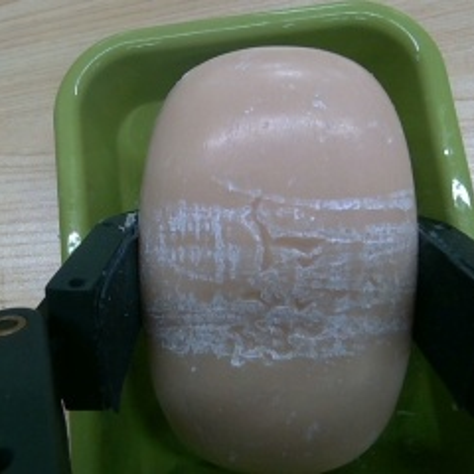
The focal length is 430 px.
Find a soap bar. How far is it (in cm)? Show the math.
Location: (277, 202)
Opposite edges: (141, 260), (413, 260)
Apparent span = 413 - 141 = 272 px
Real span ≈ 5.0 cm
Depth = focal length * real span / apparent span = 430 * 5.0 / 272 = 7.9 cm
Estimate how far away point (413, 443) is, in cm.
10.3
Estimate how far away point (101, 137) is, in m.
0.111
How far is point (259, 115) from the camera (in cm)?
7.6
